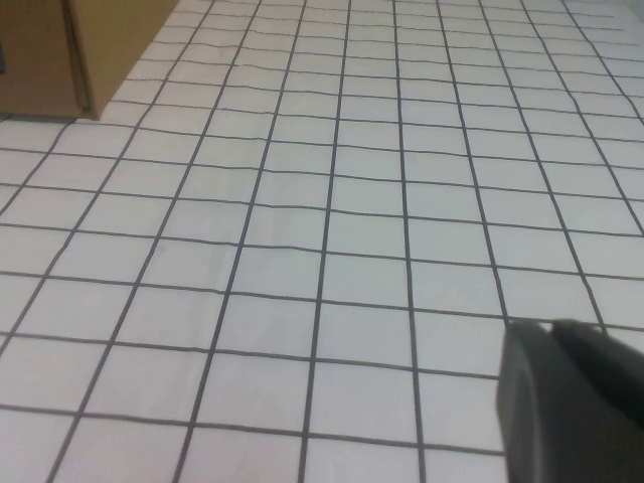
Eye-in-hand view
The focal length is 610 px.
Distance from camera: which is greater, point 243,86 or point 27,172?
point 243,86

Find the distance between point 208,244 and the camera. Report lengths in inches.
13.5 inches

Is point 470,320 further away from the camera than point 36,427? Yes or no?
yes

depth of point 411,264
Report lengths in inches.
13.3 inches

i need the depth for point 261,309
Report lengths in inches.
12.1 inches

